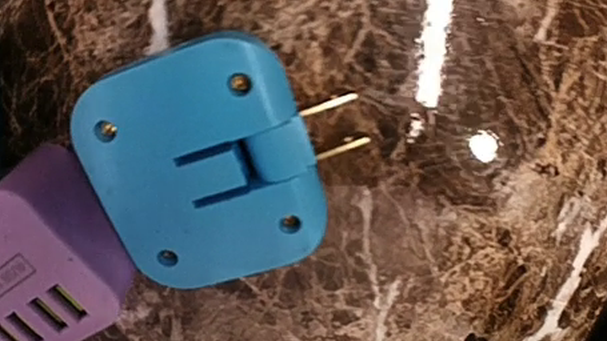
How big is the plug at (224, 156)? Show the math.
Physical size ≈ 5.8 cm
Edges: (108, 215), (302, 118)
Size in pixels = √((302 - 108)² + (215 - 118)²) = 217 px
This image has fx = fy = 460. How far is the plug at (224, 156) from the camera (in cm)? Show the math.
Depth = focal length · physical size / size in pixels = 460 · 5.8 / 217 = 12.3 cm
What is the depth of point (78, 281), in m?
0.108
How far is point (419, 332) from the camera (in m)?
0.158
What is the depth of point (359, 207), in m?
0.137
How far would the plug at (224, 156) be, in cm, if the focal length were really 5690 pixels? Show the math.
Depth = focal length · physical size / size in pixels = 5690 · 5.8 / 217 = 152.1 cm
